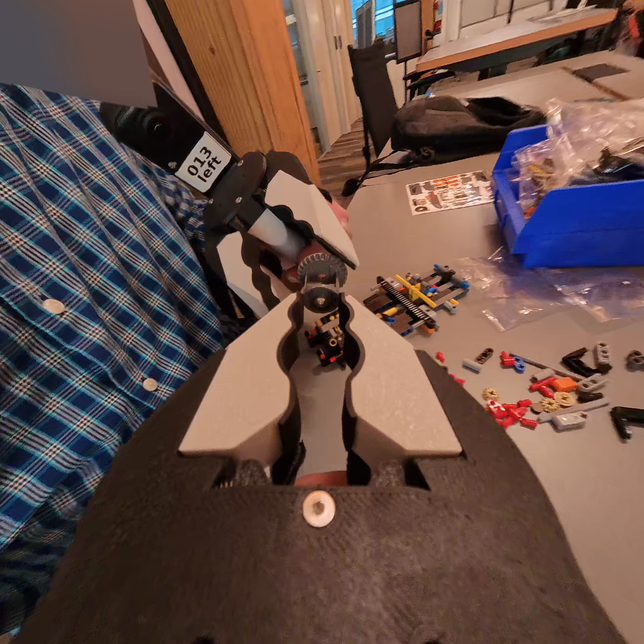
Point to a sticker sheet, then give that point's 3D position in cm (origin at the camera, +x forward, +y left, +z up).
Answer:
(449,191), at (53.3, -25.2, 25.7)

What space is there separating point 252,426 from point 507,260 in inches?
14.96

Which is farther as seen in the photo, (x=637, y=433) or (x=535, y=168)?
(x=535, y=168)

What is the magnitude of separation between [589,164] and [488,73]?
1.613 m

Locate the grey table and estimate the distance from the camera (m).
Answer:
(400, 226), 0.479 m

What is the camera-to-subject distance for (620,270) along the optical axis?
0.980 ft

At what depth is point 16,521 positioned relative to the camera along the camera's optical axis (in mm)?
160

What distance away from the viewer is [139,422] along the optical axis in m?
0.225

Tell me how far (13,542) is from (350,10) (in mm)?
6490

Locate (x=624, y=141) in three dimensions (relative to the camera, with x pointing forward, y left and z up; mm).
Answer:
(264, -295, 177)

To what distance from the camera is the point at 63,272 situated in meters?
0.191

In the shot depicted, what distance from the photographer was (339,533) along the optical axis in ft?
0.152

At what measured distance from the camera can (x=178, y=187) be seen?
1.211 feet

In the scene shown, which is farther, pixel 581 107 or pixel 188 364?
pixel 581 107

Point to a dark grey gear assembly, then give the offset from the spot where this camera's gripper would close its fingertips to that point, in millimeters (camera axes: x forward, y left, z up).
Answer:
[319, 300], offset (-11, 2, -3)

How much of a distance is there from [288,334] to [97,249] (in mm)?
216

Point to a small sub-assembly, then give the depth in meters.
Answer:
(325, 341), 0.311 meters

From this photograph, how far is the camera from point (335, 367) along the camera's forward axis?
0.981 feet

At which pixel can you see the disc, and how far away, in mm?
[322, 270], 150 mm

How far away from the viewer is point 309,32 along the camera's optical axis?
335.7 cm

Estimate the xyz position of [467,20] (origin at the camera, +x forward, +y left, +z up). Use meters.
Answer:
(4.849, -2.616, 5.409)

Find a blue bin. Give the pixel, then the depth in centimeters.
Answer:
[557,226], 28.5 centimeters

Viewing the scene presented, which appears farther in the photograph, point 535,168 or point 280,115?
point 280,115
